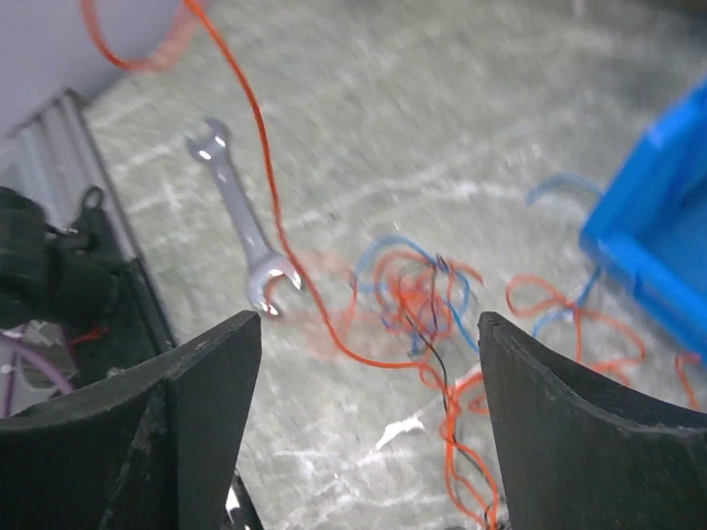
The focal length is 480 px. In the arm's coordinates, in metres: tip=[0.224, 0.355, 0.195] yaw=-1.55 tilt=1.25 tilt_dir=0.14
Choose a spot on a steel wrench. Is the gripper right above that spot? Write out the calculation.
Steel wrench: pixel (271, 265)
Going straight down, the gripper lands at: (472, 385)
Offset right in the picture ~ -0.157 m
Offset up in the picture ~ 0.099 m
Picture right, in the arm's axes = (cos(yaw), sin(yaw)) = (cos(-1.55), sin(-1.55)) = (0.021, -1.000)
Picture up, in the arm's axes = (-sin(yaw), cos(yaw)) = (1.000, 0.021)
Move = offset right * picture right + offset up * picture up = -0.157 * (0.021, -1.000) + 0.099 * (1.000, 0.021) = (0.096, 0.159) m
Target = tip + move = (0.224, 0.355) + (0.096, 0.159) = (0.320, 0.514) m
Distance to move = sqrt(0.096**2 + 0.159**2) = 0.186 m
Lined up (within 0.02 m)? 0.186 >= 0.02, so no
